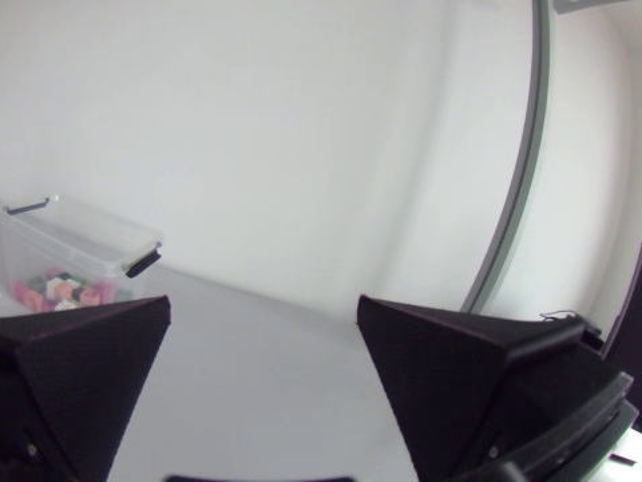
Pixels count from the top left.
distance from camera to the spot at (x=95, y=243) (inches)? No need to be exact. 18in
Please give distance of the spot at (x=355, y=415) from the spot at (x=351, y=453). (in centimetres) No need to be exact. 9cm
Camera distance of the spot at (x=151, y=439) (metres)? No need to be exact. 0.28m
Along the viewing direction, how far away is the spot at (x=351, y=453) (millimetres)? 388mm
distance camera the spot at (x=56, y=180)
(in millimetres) 606mm
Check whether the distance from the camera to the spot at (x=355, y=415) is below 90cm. Yes
